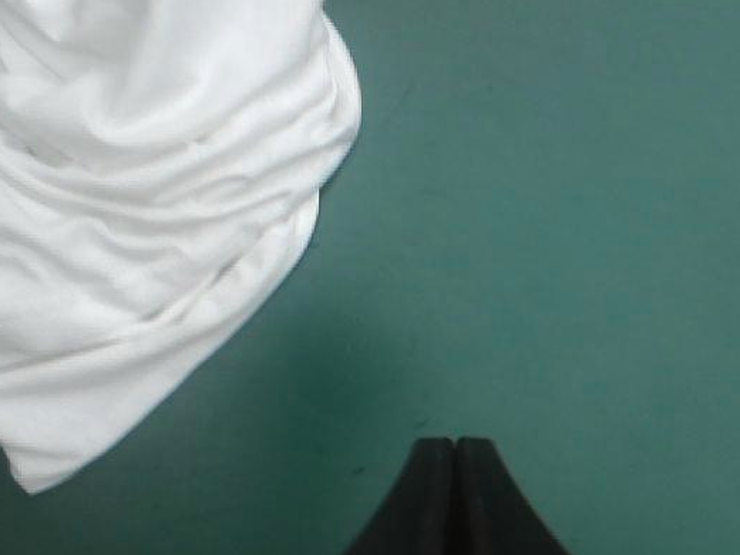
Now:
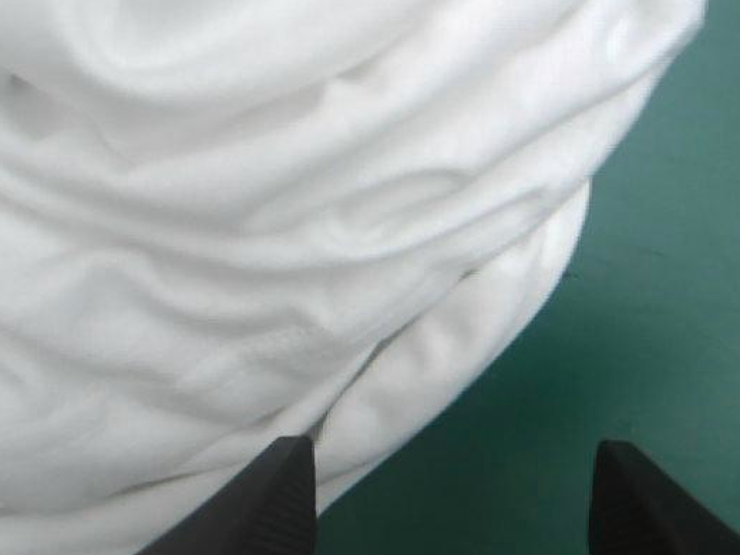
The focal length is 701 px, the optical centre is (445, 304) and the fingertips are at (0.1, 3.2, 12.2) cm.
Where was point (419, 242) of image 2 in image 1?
[231, 211]
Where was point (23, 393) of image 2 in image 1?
[37, 284]
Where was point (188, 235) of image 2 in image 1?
[128, 211]
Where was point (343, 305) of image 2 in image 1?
[196, 243]
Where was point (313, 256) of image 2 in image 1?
[181, 215]
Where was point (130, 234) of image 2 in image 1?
[99, 207]
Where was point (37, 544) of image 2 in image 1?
[27, 380]
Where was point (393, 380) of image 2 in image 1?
[224, 289]
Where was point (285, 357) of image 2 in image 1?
[168, 272]
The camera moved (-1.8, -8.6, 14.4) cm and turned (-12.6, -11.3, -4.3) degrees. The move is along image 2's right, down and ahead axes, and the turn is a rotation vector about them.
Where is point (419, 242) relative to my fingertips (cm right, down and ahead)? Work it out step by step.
Match in image 1: (231, 211)
Lens distortion: small
Corrected for the turn = (231, 211) rotated by (12.6, 11.3, 4.3) degrees = (381, 42)
Shift in y = 42 - 242 = -200 px
Pixels from centre = 42 - 304 = -262 px
Depth = (focal length * move down - pixels from centre * move ahead) / shift = (701 * (-8.6) - (-262) * 14.4) / (-200) = (-6028.6 - (-3772.8)) / (-200) = -2255.8 / (-200) = 11.3 cm
Right of the camera = (x - centre x) * depth / focal length = (419 - 445) * 11.3 / 701 = -0.4 cm
Down from the camera = (y - centre y) * depth / focal length = (242 - 304) * 11.3 / 701 = -1.0 cm
Offset = (right, down, depth) - fingertips = (-0.4, -1.0, 11.3) - (0.1, 3.2, 12.2) = (-0.5, -4.2, -0.9) cm
Between the fingers? no
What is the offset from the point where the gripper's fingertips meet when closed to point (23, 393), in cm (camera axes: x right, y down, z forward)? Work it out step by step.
Match in image 1: (37, 284)
Lens distortion: small
Corrected for the turn = (37, 284) rotated by (12.6, 11.3, 4.3) degrees = (203, 110)
Shift in y = 110 - 393 = -283 px
Pixels from centre = 110 - 304 = -194 px
Depth = (focal length * move down - pixels from centre * move ahead) / shift = (701 * (-8.6) - (-194) * 14.4) / (-283) = (-6028.6 - (-2793.6)) / (-283) = -3235 / (-283) = 11.4 cm
Right of the camera = (x - centre x) * depth / focal length = (23 - 445) * 11.4 / 701 = -6.9 cm
Down from the camera = (y - centre y) * depth / focal length = (393 - 304) * 11.4 / 701 = 1.4 cm
Offset = (right, down, depth) - fingertips = (-6.9, 1.4, 11.4) - (0.1, 3.2, 12.2) = (-7.0, -1.8, -0.8) cm
Between the fingers? no
